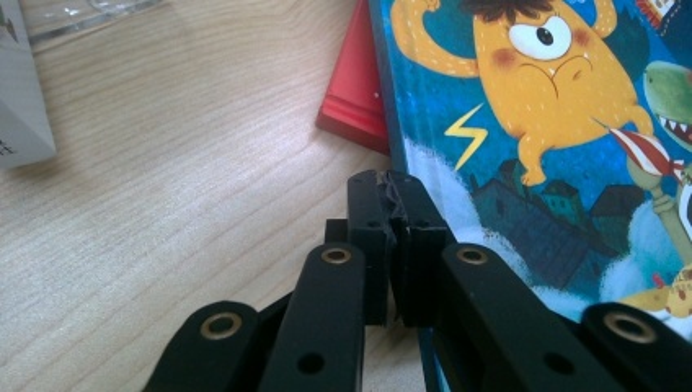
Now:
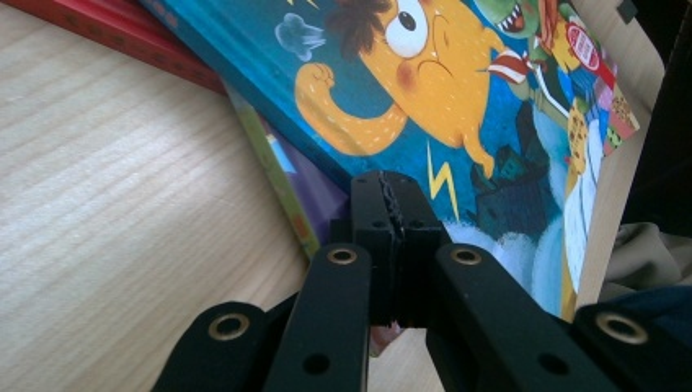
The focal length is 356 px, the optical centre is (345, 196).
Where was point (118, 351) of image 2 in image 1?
out of view
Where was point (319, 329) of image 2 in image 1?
on the gripper
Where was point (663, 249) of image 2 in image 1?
out of view
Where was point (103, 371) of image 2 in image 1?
out of view
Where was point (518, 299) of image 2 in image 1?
on the gripper
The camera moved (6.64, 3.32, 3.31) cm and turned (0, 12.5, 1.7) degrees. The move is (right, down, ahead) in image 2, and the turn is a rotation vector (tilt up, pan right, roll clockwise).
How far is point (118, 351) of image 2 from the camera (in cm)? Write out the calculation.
Match in image 1: out of view, so can't triangulate
Depth by eye ≈ 9.0 cm
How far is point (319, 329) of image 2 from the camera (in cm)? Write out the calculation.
Match in image 1: it moves with the camera, so can't triangulate
Depth by eye ≈ 5.4 cm
